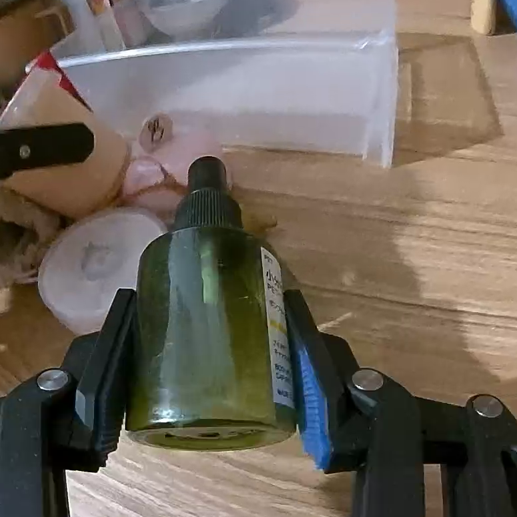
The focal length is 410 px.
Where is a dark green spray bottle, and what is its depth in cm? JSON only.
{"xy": [206, 291], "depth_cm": 9.3}
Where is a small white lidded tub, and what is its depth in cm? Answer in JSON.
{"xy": [99, 265], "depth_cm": 17.6}
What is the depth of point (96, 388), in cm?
7.2
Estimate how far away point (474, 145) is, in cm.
21.3
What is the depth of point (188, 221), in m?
0.115
